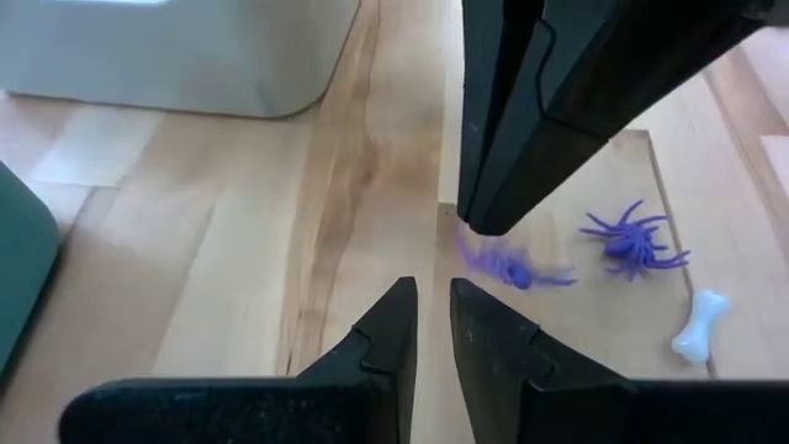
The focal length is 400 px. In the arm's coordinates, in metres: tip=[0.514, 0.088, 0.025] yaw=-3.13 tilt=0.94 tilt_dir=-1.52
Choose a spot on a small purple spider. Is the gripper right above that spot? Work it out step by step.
Small purple spider: at (502, 263)
Spot straight below the gripper: (433, 326)
Gap right in the image ≈ 0.025 m
Gap up in the image ≈ 0.022 m
Image right, in the arm's axes = (cos(yaw), sin(yaw)) = (cos(-3.13), sin(-3.13)) = (-1.000, -0.012)
Image up, in the arm's axes = (-sin(yaw), cos(yaw)) = (0.012, -1.000)
Move = gap right * image right + gap up * image up = 0.025 * (-1.000, -0.012) + 0.022 * (0.012, -1.000) = (-0.025, -0.022) m
Goal = tip + move = (0.514, 0.088) + (-0.025, -0.022) = (0.489, 0.066) m
Distance to move = sqrt((-0.025)^2 + (-0.022)^2) = 0.033 m
Lined up (within 0.02 m)? 0.033 >= 0.02, so no
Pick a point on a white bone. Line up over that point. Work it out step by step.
White bone: at (710, 304)
Spot straight below the gripper: (433, 326)
Gap right in the image ≈ 0.090 m
Gap up in the image ≈ 0.004 m
Image right, in the arm's axes = (cos(yaw), sin(yaw)) = (cos(-3.13), sin(-3.13)) = (-1.000, -0.012)
Image up, in the arm's axes = (-sin(yaw), cos(yaw)) = (0.012, -1.000)
Move = gap right * image right + gap up * image up = 0.090 * (-1.000, -0.012) + 0.004 * (0.012, -1.000) = (-0.090, -0.005) m
Goal = tip + move = (0.514, 0.088) + (-0.090, -0.005) = (0.424, 0.083) m
Distance to move = sqrt((-0.090)^2 + (-0.005)^2) = 0.090 m
Lined up before the move (within 0.02 m)? 0.090 >= 0.02, so no
